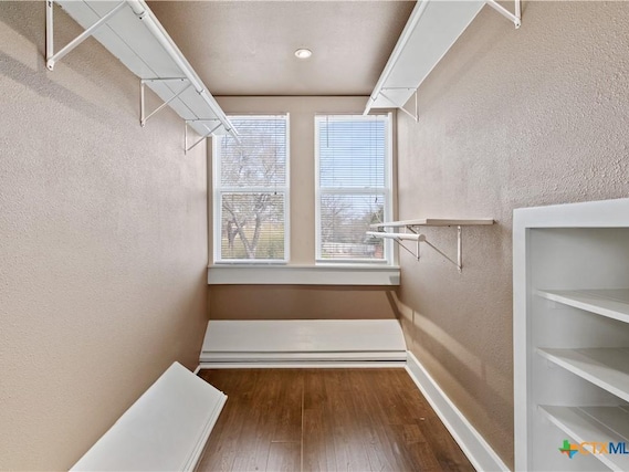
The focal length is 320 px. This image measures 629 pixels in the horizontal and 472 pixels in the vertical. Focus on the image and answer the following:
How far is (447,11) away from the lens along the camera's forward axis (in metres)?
1.47

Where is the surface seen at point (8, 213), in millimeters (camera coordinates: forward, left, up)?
(935, 925, 67)

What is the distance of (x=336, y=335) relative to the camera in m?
2.89

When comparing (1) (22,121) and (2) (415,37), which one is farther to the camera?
(2) (415,37)

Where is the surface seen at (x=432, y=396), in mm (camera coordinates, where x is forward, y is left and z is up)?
(2170, -773, -1054)

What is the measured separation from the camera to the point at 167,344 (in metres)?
2.06

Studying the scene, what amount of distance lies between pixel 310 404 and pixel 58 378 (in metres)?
1.49

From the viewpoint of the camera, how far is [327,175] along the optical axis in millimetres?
3084

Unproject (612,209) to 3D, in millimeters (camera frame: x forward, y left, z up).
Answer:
(859, -755, 67)

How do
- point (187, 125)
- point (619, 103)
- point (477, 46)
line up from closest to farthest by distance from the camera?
point (619, 103), point (477, 46), point (187, 125)

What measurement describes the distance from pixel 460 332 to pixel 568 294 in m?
0.79

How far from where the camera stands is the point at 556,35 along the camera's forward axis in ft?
3.67

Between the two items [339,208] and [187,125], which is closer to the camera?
[187,125]

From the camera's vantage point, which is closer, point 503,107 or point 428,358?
point 503,107

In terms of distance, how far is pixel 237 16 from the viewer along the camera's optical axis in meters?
1.82

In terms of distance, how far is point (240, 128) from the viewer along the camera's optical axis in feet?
9.95

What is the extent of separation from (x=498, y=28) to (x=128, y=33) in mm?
1547

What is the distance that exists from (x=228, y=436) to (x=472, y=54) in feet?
7.88

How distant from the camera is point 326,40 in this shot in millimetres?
2102

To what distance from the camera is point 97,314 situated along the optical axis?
134cm

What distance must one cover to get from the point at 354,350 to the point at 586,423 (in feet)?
6.10

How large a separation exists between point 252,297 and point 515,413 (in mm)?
2150

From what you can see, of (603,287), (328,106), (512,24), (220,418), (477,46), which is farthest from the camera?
(328,106)
